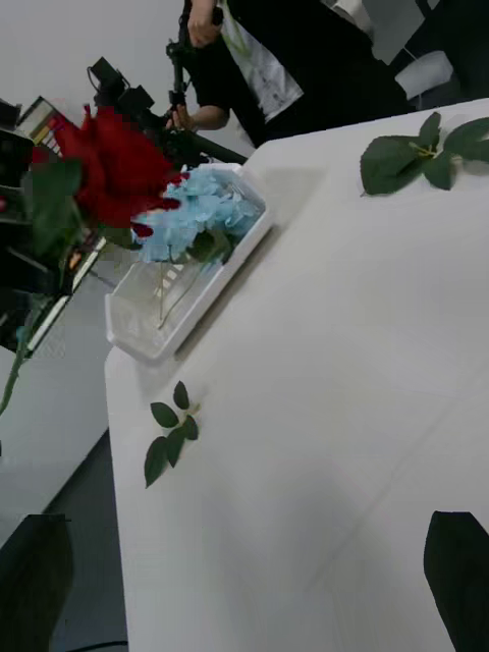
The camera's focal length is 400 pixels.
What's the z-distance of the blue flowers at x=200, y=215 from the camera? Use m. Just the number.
0.686
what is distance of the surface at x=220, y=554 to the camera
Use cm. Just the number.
39.4
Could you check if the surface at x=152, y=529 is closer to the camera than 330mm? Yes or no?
No
